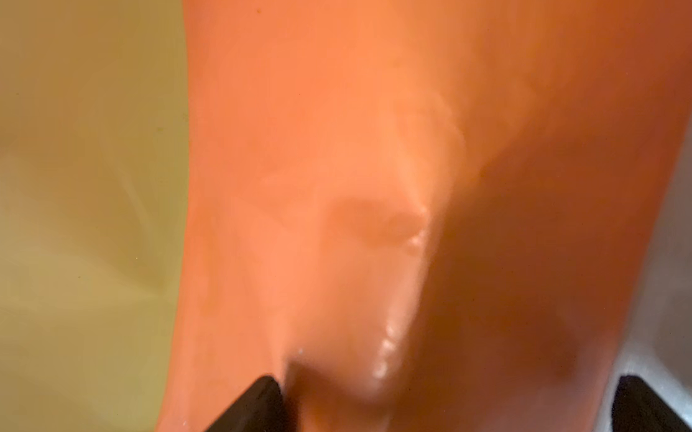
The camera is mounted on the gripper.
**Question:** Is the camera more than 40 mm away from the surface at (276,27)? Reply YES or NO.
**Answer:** YES

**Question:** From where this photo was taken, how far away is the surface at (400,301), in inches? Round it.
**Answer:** 3 in

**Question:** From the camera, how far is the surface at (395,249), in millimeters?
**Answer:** 71 mm

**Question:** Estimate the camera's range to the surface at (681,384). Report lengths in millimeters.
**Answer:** 92 mm

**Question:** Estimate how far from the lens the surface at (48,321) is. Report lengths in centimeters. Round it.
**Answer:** 25 cm

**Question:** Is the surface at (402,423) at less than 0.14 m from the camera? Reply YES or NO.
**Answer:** YES

